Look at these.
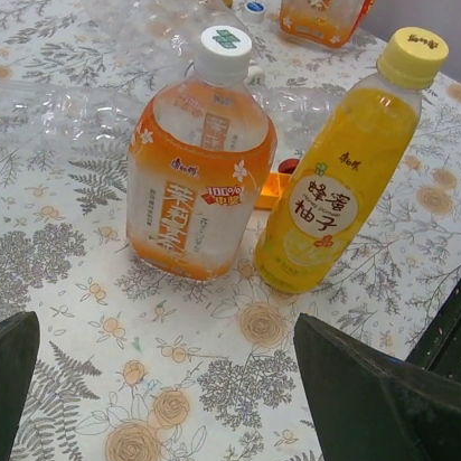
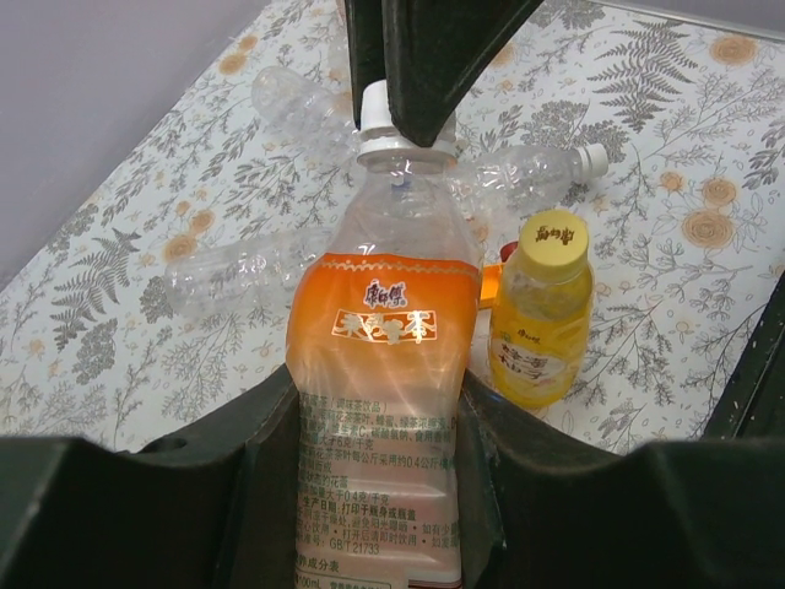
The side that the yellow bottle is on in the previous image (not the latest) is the right.
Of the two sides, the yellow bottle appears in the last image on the right.
